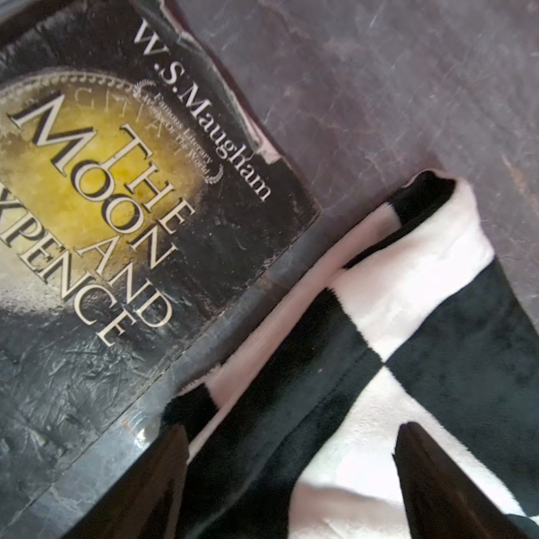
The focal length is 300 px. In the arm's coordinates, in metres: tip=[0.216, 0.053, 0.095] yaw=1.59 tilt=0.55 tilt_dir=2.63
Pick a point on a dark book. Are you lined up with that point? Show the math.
Dark book: pixel (74, 233)
Spot straight below the gripper: (256, 372)
Offset right in the picture ≈ -0.081 m
Offset up in the picture ≈ 0.066 m
Picture right, in the arm's axes = (cos(yaw), sin(yaw)) = (cos(1.59), sin(1.59)) = (-0.019, 1.000)
Picture up, in the arm's axes = (-sin(yaw), cos(yaw)) = (-1.000, -0.019)
Move = offset right × picture right + offset up × picture up = -0.081 × (-0.019, 1.000) + 0.066 × (-1.000, -0.019) = (-0.064, -0.082) m
Target = tip + move = (0.216, 0.053) + (-0.064, -0.082) = (0.152, -0.029) m
Distance to move = √((-0.064)² + (-0.082)²) = 0.104 m
Lined up (within 0.02 m)? 0.104 ≥ 0.02, so no
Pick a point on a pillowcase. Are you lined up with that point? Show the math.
Pillowcase: pixel (448, 336)
Spot straight below the gripper: (256, 372)
Offset right in the picture ≈ 0.132 m
Offset up in the picture ≈ 0.005 m
Picture right, in the arm's axes = (cos(yaw), sin(yaw)) = (cos(1.59), sin(1.59)) = (-0.019, 1.000)
Picture up, in the arm's axes = (-sin(yaw), cos(yaw)) = (-1.000, -0.019)
Move = offset right × picture right + offset up × picture up = 0.132 × (-0.019, 1.000) + 0.005 × (-1.000, -0.019) = (-0.008, 0.132) m
Target = tip + move = (0.216, 0.053) + (-0.008, 0.132) = (0.208, 0.185) m
Distance to move = √((-0.008)² + 0.132²) = 0.132 m
Lined up (within 0.02 m)? 0.132 ≥ 0.02, so no
